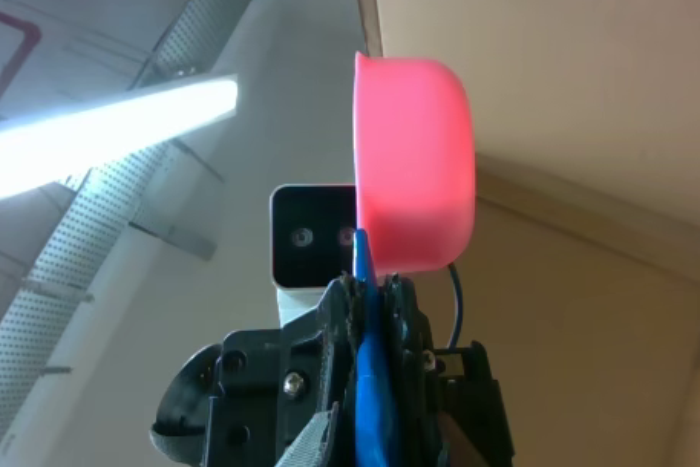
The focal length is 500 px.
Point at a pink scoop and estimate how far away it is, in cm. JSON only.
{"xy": [414, 135], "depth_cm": 14.5}
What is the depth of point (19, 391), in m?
1.91
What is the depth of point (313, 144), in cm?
242.2
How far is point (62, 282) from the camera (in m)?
1.90
